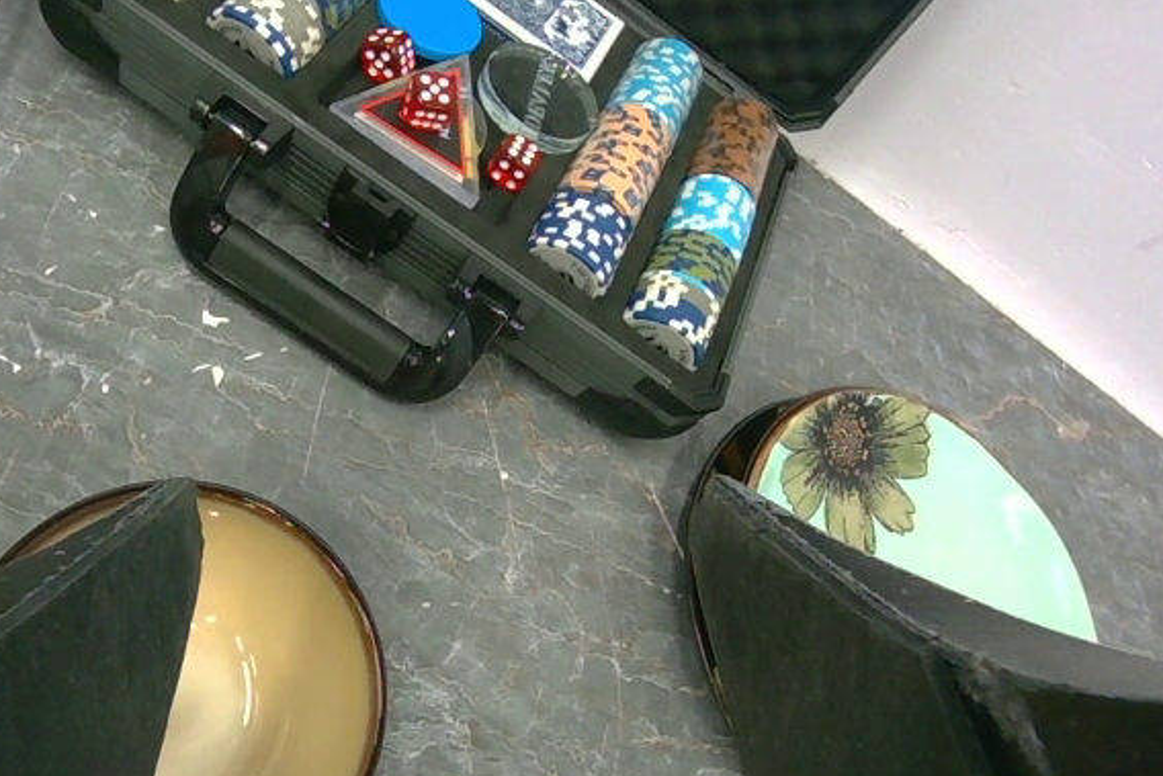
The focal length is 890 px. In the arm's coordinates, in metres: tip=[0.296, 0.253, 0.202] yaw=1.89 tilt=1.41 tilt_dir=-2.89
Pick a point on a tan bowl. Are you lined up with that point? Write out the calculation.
Tan bowl: pixel (271, 748)
Where the gripper would land if lowered straight down: (268, 662)
Offset right in the image ≈ 0.004 m
Offset up in the image ≈ -0.023 m
Image right, in the arm's axes = (cos(yaw), sin(yaw)) = (cos(1.89), sin(1.89)) = (-0.314, 0.949)
Image up, in the arm's axes = (-sin(yaw), cos(yaw)) = (-0.949, -0.314)
Move = offset right × image right + offset up × image up = 0.004 × (-0.314, 0.949) + (-0.023) × (-0.949, -0.314) = (0.021, 0.011) m
Goal = tip + move = (0.296, 0.253) + (0.021, 0.011) = (0.317, 0.264) m
Length of the move = √(0.021² + 0.011²) = 0.024 m
Lined up (within 0.02 m)? 0.024 ≥ 0.02, so no
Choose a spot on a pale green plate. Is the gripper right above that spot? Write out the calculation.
Pale green plate: pixel (903, 488)
Where the gripper would land if lowered straight down: (268, 662)
Offset right in the image ≈ 0.296 m
Offset up in the image ≈ 0.109 m
Image right, in the arm's axes = (cos(yaw), sin(yaw)) = (cos(1.89), sin(1.89)) = (-0.314, 0.949)
Image up, in the arm's axes = (-sin(yaw), cos(yaw)) = (-0.949, -0.314)
Move = offset right × image right + offset up × image up = 0.296 × (-0.314, 0.949) + 0.109 × (-0.949, -0.314) = (-0.196, 0.247) m
Goal = tip + move = (0.296, 0.253) + (-0.196, 0.247) = (0.100, 0.500) m
Length of the move = √((-0.196)² + 0.247²) = 0.315 m
Lined up (within 0.02 m)? 0.315 ≥ 0.02, so no
